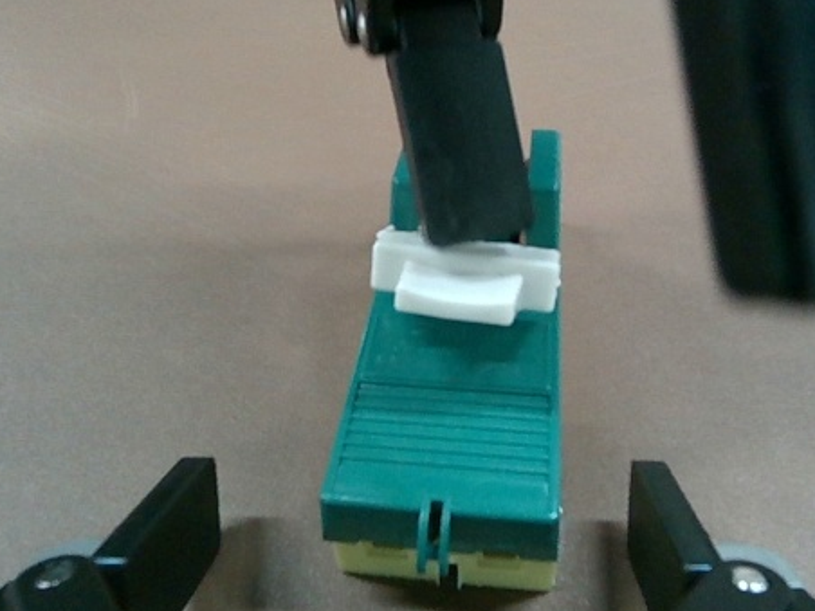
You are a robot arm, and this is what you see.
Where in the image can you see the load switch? (453, 411)
